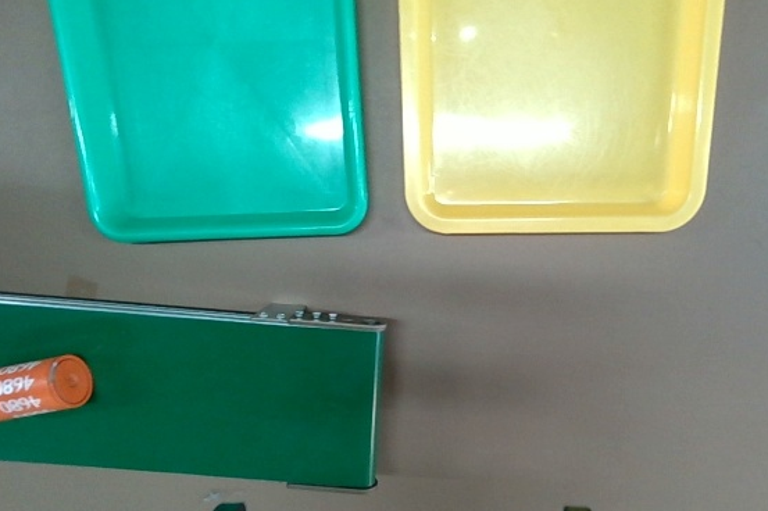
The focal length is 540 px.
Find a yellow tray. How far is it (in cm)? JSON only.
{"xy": [560, 103], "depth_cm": 47.8}
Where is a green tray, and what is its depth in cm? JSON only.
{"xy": [214, 99], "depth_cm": 47.9}
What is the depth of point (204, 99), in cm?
47.9
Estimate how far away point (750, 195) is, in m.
0.494
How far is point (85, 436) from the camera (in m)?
0.479
